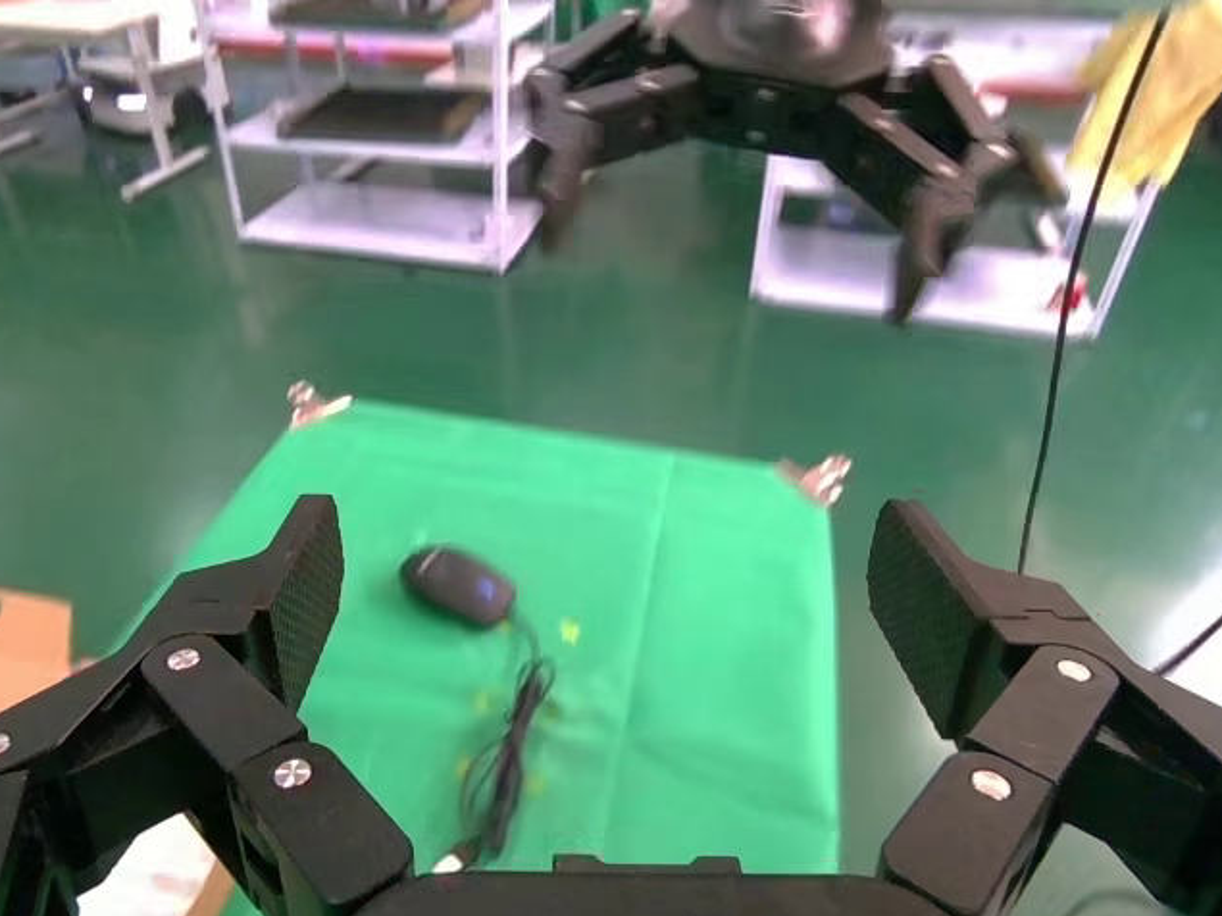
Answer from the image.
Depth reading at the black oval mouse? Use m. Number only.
0.653
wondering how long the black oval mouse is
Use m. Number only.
0.093
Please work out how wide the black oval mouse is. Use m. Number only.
0.048
